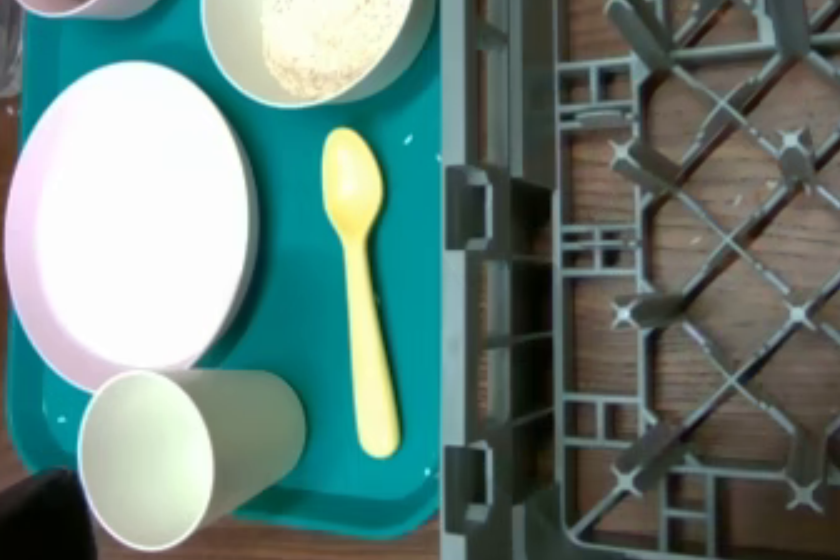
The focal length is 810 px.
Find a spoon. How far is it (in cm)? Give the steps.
Position in the image: (351, 178)
Edge pixels: (348, 130), (371, 457)
Apparent size = sqrt((371 - 348)^2 + (457 - 130)^2) = 328 px
Physical size: about 15.9 cm
Depth = focal length * physical size / apparent size = 810 * 15.9 / 328 = 39.3 cm
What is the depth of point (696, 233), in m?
0.34
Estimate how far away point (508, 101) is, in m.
0.32
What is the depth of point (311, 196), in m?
0.42
